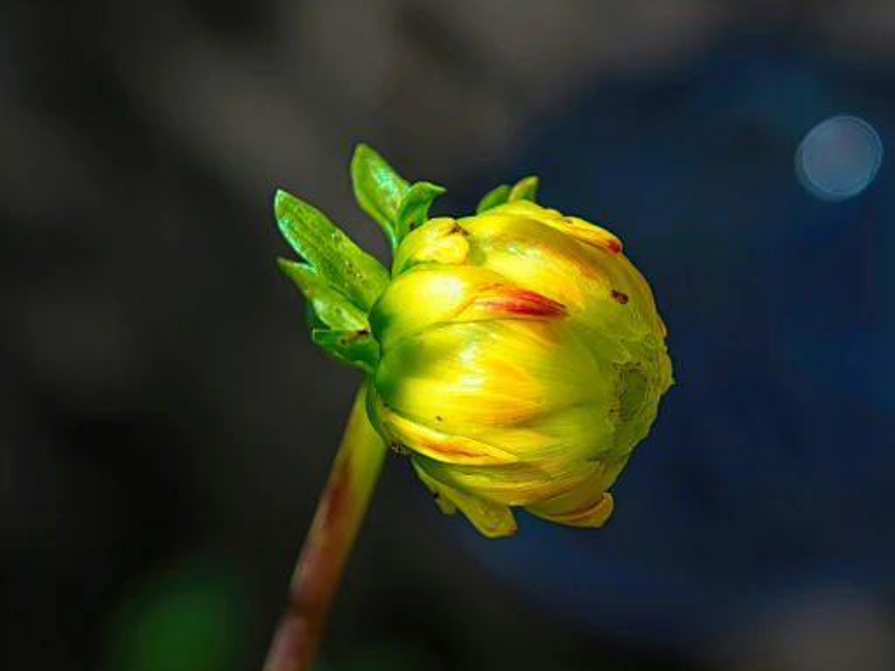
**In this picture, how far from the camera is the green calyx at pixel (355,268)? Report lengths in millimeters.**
roughly 200 mm

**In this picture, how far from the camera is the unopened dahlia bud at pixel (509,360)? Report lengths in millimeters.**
roughly 189 mm

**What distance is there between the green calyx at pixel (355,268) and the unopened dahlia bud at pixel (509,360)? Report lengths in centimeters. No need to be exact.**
roughly 2 cm

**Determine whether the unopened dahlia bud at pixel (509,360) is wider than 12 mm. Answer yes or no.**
yes

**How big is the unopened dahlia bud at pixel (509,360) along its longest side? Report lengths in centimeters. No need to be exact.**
roughly 4 cm

